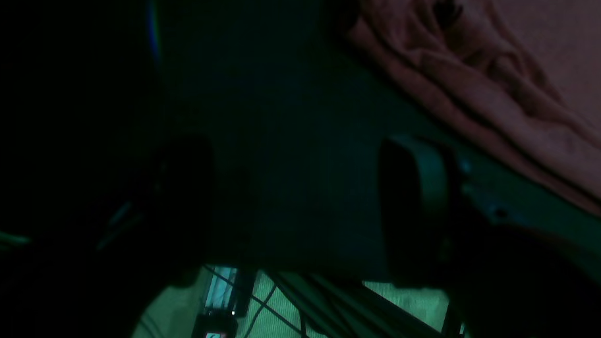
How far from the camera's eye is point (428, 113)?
20.4 centimetres

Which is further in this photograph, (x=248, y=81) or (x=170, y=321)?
(x=170, y=321)

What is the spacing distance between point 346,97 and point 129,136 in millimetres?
100

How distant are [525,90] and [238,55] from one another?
0.187 meters

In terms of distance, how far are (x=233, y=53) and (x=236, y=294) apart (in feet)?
2.674

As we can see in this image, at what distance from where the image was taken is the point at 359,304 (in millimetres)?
415

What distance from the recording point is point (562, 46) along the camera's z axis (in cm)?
25.9

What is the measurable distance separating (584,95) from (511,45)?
10.2 cm

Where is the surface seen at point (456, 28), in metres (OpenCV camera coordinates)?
(0.083, -0.075, 0.192)

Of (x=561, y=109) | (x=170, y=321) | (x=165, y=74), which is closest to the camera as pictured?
(x=165, y=74)

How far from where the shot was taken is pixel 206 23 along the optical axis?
0.145m

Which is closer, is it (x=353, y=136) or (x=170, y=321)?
(x=353, y=136)

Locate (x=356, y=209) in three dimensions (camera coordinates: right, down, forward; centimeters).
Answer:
(2.9, 2.2, 18.8)

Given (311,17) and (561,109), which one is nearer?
(311,17)

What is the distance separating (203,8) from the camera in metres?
0.144

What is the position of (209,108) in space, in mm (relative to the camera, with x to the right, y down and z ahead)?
(-38, -25, 149)

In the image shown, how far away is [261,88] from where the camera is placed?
0.158 meters

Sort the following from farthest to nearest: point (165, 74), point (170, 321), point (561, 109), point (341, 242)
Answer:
1. point (170, 321)
2. point (561, 109)
3. point (341, 242)
4. point (165, 74)

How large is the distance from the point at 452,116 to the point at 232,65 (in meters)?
0.130

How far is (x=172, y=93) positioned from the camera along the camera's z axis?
0.142 meters

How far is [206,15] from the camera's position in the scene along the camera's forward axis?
0.475ft

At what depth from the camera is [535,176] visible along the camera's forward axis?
0.250 meters

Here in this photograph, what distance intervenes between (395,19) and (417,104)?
0.049 m
